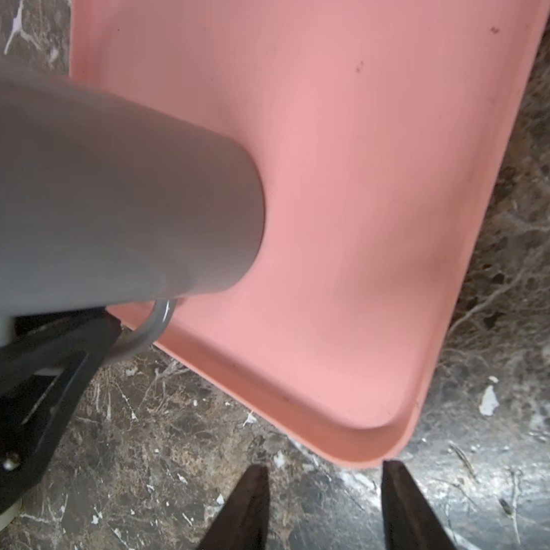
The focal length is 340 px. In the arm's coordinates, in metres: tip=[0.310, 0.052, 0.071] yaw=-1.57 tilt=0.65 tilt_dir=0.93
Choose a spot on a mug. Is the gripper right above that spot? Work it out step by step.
Mug: pixel (54, 200)
Going straight down, the gripper lands at: (391, 403)
Error right in the image ≈ -0.067 m
Error up in the image ≈ 0.073 m
Image right, in the arm's axes = (cos(yaw), sin(yaw)) = (cos(-1.57), sin(-1.57)) = (0.001, -1.000)
Image up, in the arm's axes = (-sin(yaw), cos(yaw)) = (1.000, 0.001)
Move = error right * image right + error up * image up = -0.067 * (0.001, -1.000) + 0.073 * (1.000, 0.001) = (0.073, 0.067) m
Goal = tip + move = (0.310, 0.052) + (0.073, 0.067) = (0.383, 0.119) m
Distance to move = sqrt(0.073^2 + 0.067^2) = 0.099 m
Lined up (within 0.02 m)? 0.099 >= 0.02, so no
